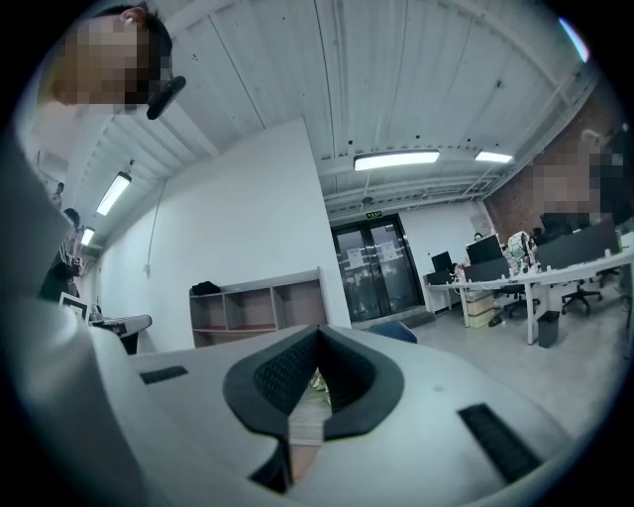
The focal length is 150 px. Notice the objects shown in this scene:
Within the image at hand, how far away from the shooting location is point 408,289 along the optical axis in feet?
10.44

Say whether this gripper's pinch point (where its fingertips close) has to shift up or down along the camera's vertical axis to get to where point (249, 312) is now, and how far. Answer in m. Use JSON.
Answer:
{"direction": "down", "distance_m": 0.349}

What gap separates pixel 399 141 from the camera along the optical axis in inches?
66.65

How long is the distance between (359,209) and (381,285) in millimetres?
1892

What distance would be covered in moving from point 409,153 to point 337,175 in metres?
1.15

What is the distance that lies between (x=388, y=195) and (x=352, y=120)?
7.141 feet

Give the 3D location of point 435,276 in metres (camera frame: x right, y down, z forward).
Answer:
(2.429, 0.594, 2.582)

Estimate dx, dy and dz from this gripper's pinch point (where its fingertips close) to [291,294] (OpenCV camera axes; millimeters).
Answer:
(-146, 217, 726)

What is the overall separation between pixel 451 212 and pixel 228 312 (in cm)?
514.0

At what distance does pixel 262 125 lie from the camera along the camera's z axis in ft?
4.18

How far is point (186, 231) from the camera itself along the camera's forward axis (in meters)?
1.06

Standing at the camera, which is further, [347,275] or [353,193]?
[347,275]

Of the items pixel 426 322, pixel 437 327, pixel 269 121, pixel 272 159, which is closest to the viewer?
pixel 272 159

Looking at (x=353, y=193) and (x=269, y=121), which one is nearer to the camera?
(x=269, y=121)

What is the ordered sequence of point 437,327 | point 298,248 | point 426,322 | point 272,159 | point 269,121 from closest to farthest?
point 298,248, point 272,159, point 269,121, point 437,327, point 426,322

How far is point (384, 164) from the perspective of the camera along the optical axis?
1576mm

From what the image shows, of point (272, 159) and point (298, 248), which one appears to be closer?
point (298, 248)

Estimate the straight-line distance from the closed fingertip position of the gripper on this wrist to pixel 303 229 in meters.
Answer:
0.83

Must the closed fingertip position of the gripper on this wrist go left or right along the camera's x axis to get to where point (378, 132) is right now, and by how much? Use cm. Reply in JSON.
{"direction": "right", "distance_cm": 68.9}

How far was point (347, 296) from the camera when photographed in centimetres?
333.3

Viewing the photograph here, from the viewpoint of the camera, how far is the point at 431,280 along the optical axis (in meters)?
2.77

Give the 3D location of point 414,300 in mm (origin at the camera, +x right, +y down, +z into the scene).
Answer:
(2317, 1261, 3094)

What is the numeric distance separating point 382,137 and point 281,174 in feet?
5.21

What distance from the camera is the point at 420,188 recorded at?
2845 mm

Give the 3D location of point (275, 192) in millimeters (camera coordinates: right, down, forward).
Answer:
(-304, -401, 1012)

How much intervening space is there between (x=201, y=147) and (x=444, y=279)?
431.8 cm

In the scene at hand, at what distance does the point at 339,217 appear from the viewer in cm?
333.5
